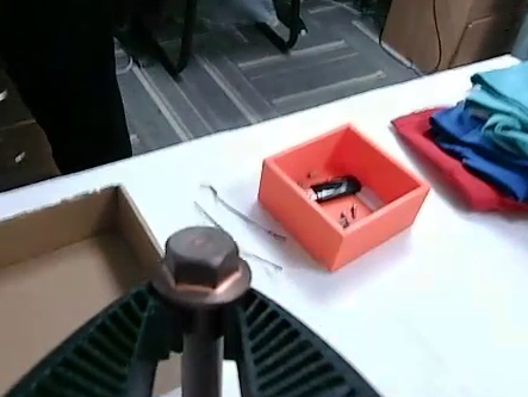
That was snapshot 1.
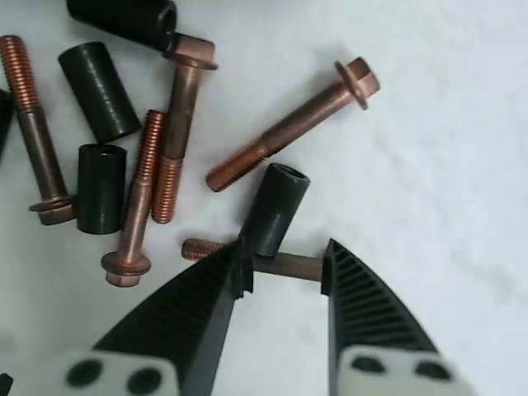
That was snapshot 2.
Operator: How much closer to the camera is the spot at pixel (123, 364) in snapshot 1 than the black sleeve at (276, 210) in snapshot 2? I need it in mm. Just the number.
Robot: 41
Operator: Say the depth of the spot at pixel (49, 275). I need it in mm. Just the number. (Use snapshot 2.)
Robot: 173
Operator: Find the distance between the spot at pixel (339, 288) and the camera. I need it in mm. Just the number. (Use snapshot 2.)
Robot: 109
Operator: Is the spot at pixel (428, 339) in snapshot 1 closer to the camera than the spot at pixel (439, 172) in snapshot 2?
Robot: no
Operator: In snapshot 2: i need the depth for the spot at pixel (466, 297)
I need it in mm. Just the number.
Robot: 162
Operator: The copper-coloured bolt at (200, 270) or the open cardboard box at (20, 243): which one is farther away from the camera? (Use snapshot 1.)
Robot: open cardboard box
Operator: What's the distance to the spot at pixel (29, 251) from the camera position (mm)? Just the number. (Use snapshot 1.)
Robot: 402
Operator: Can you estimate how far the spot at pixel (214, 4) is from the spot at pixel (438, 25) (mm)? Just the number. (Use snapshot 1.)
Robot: 757
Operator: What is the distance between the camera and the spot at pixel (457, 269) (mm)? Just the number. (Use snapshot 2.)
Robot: 158
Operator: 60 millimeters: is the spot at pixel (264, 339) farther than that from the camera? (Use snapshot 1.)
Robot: yes
